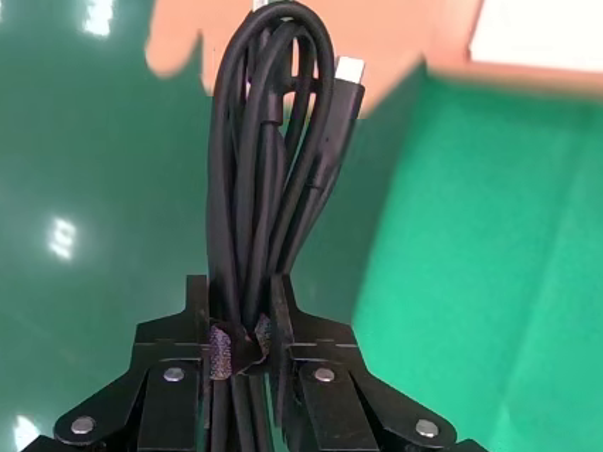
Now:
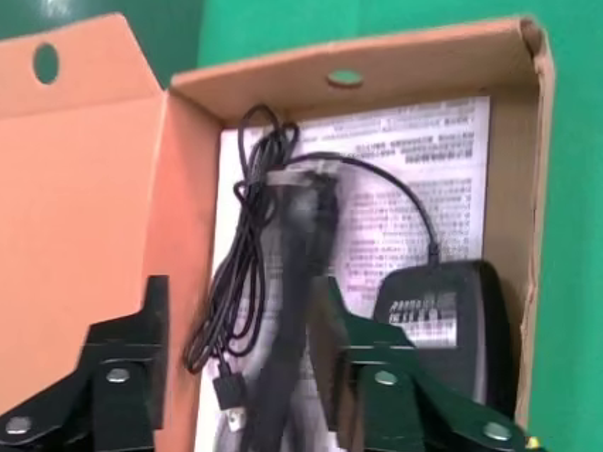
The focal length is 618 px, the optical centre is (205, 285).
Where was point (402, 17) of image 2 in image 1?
out of view
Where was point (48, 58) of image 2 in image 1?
out of view
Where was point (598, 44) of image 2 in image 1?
out of view
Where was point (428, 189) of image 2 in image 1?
out of view
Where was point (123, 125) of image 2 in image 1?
out of view
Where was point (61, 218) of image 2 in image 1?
out of view
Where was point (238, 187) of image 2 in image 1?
out of view
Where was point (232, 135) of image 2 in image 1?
out of view
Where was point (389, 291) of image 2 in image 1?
out of view
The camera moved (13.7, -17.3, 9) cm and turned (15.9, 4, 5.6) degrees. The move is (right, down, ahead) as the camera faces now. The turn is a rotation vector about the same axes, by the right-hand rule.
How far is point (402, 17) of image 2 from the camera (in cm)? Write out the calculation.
In image 1: out of view, so can't triangulate
Estimated depth ≈ 29.2 cm
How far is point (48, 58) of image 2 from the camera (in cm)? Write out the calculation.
In image 1: out of view, so can't triangulate
Estimated depth ≈ 38.9 cm
